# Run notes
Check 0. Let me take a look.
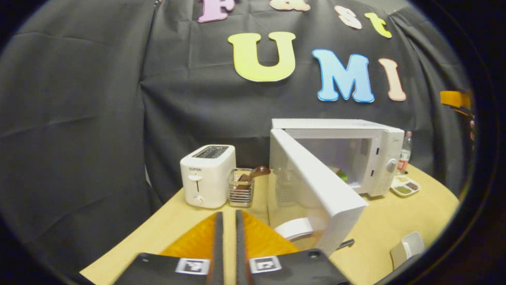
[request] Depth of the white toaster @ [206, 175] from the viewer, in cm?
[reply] That's 46 centimeters.
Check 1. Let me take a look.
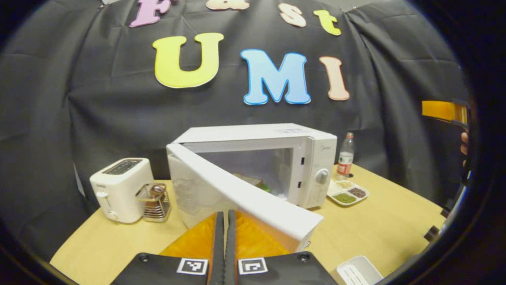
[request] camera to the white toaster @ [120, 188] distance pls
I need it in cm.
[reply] It's 33 centimeters away.
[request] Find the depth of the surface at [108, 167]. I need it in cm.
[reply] Approximately 40 centimeters.
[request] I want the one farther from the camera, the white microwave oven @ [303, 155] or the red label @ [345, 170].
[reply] My answer is the red label.
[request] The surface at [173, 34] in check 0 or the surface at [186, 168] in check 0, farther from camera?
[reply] Farther: the surface at [173, 34] in check 0
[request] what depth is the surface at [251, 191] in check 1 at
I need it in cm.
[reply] Its depth is about 17 centimeters.
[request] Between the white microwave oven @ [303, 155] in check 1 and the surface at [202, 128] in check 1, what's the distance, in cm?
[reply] They're about 38 centimeters apart.
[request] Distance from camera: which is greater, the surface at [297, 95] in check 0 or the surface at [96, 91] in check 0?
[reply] The surface at [297, 95] in check 0, by depth.
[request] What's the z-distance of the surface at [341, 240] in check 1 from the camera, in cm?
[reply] About 32 centimeters from the camera.
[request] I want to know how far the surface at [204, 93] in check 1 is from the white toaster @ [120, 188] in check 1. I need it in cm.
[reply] ~56 centimeters
